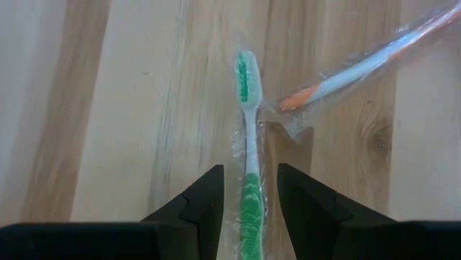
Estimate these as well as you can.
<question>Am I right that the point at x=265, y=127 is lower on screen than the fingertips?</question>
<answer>No</answer>
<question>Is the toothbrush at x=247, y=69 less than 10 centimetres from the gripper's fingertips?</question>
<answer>Yes</answer>
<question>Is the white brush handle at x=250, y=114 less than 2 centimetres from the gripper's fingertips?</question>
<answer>No</answer>
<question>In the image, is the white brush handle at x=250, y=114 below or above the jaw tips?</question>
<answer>Above</answer>
